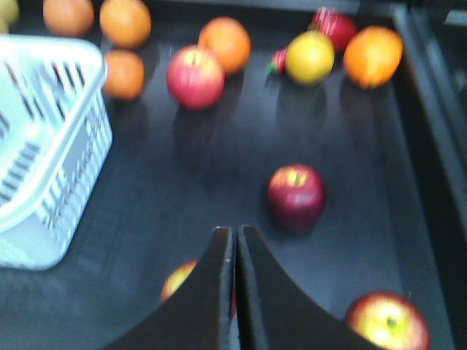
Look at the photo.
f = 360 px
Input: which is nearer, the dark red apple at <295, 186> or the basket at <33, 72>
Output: the dark red apple
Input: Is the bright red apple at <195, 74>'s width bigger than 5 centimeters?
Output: yes
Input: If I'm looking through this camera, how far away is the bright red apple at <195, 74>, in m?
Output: ~0.567 meters
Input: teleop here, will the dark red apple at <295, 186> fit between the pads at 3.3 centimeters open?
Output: no
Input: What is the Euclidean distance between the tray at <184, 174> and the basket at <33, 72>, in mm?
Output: ~256 millimeters
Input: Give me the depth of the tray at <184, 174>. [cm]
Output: ~53.8 centimeters
